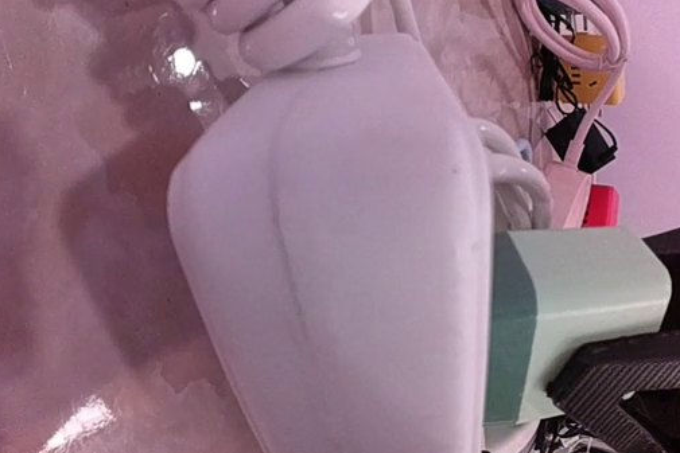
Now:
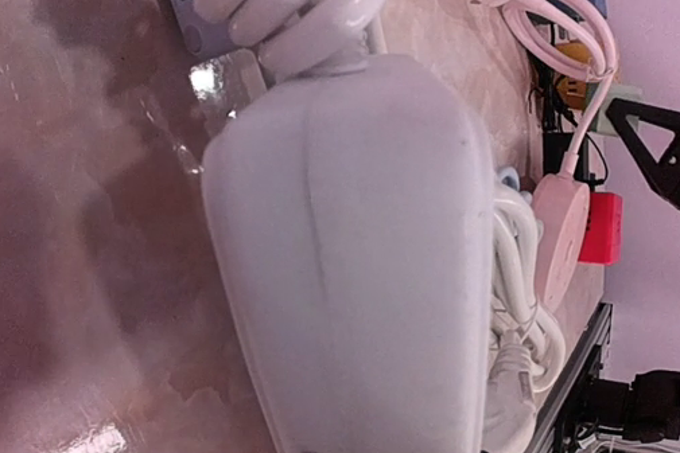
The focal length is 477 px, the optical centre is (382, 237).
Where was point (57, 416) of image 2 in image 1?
[36, 412]
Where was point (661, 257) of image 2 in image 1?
hidden
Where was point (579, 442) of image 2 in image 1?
[562, 440]
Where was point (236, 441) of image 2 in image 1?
[229, 438]
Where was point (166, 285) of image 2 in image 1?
[159, 269]
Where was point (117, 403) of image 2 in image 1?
[102, 398]
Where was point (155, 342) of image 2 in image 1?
[146, 331]
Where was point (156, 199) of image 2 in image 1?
[152, 173]
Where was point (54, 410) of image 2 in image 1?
[33, 407]
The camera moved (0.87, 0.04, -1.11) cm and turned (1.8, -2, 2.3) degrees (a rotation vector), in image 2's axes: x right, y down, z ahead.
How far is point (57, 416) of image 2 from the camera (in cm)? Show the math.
In image 1: (36, 412)
Lens distortion: too large to triangulate
Depth by eye ≈ 9.8 cm
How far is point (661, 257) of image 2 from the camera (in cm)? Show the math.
In image 1: hidden, so can't triangulate
Depth by eye ≈ 65.1 cm
